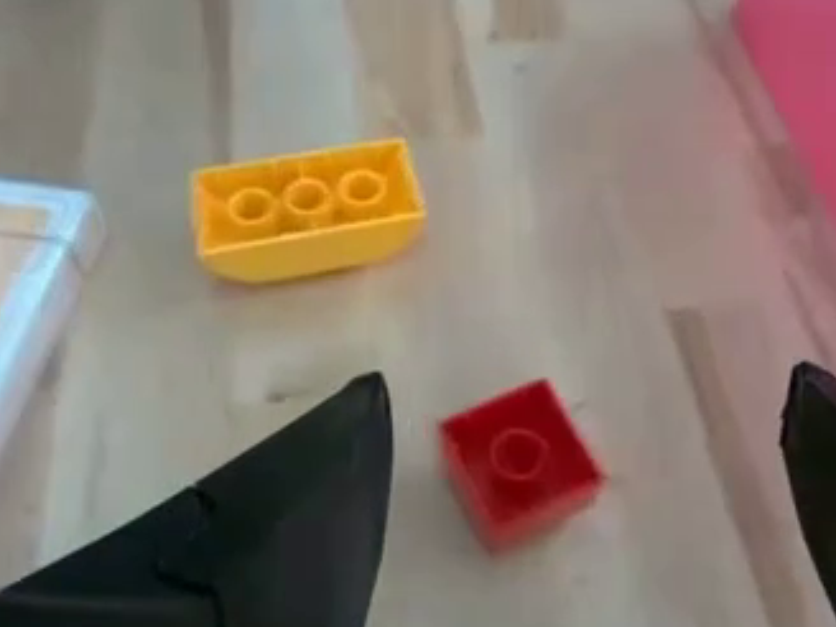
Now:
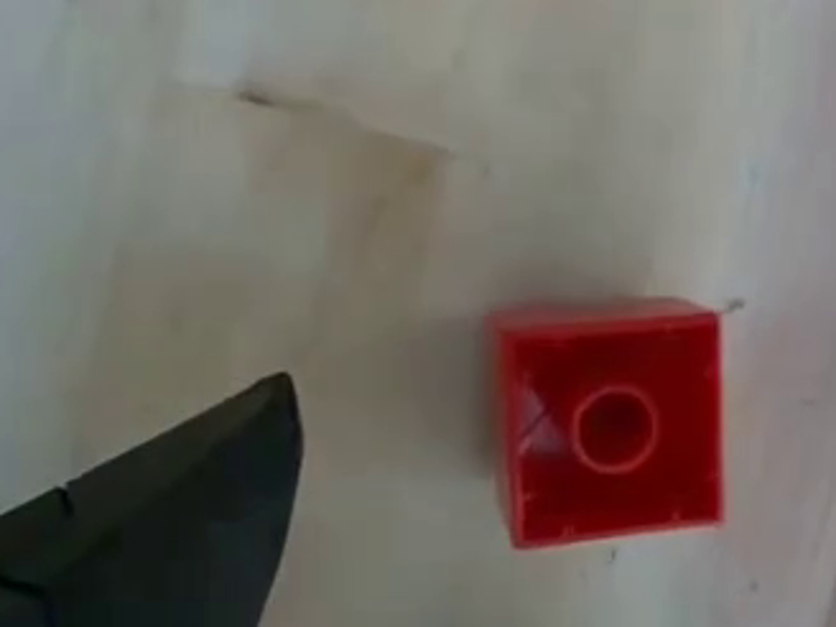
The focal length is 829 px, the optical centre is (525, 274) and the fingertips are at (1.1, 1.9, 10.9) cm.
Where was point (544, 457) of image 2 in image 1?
[483, 479]
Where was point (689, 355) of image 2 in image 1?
[541, 400]
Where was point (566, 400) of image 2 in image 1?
[482, 447]
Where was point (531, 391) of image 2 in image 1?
[461, 448]
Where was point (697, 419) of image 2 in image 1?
[562, 431]
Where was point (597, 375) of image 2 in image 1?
[495, 429]
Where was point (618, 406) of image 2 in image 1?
[514, 442]
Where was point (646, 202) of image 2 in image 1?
[500, 368]
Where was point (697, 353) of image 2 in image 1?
[544, 397]
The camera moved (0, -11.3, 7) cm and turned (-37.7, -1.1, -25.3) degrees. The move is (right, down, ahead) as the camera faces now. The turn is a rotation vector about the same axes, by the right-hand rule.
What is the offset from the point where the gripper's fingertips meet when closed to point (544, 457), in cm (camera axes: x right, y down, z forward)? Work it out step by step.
Same point in image 1: (483, 479)
Lens distortion: small
With the camera's turn undone = (483, 479) rotated by (37.7, 1.1, 25.3) degrees = (536, -111)
Shift in y = -111 - 457 = -568 px
Pixels from centre = -111 - 274 = -385 px
Depth = (focal length * move down - pixels from centre * move ahead) / shift = (829 * (-11.3) - (-385) * 7) / (-568) = (-9367.7 - (-2695)) / (-568) = -6672.7 / (-568) = 11.7 cm
Right of the camera = (x - centre x) * depth / focal length = (544 - 525) * 11.7 / 829 = 0.3 cm
Down from the camera = (y - centre y) * depth / focal length = (457 - 274) * 11.7 / 829 = 2.6 cm
From the fingertips = (right, down, depth) - fingertips = (0.3, 2.6, 11.7) - (1.1, 1.9, 10.9) = (-0.8, 0.7, 0.8) cm
Is that point where the fingertips would close? yes
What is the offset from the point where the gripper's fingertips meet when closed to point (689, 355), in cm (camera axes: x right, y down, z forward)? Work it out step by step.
Same point in image 1: (541, 400)
Lens distortion: small
With the camera's turn undone = (541, 400) rotated by (37.7, 1.1, 25.3) degrees = (631, -168)
Shift in y = -168 - 355 = -523 px
Pixels from centre = -168 - 274 = -442 px
Depth = (focal length * move down - pixels from centre * move ahead) / shift = (829 * (-11.3) - (-442) * 7) / (-523) = (-9367.7 - (-3094)) / (-523) = -6273.7 / (-523) = 12.0 cm
Right of the camera = (x - centre x) * depth / focal length = (689 - 525) * 12.0 / 829 = 2.4 cm
Down from the camera = (y - centre y) * depth / focal length = (355 - 274) * 12.0 / 829 = 1.2 cm
From the fingertips = (right, down, depth) - fingertips = (2.4, 1.2, 12.0) - (1.1, 1.9, 10.9) = (1.3, -0.7, 1.1) cm
Is that point where the fingertips would close? maybe
